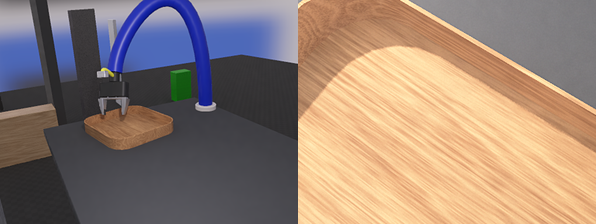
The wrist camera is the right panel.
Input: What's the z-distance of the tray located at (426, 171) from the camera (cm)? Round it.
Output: It's roughly 21 cm from the lens.
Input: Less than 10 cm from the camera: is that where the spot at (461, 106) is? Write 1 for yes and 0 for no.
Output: 0
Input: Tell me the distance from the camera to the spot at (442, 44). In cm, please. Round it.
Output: About 23 cm.
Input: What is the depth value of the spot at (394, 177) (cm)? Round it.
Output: The spot at (394, 177) sits about 21 cm away.
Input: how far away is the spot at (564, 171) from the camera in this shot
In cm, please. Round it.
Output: Approximately 19 cm.
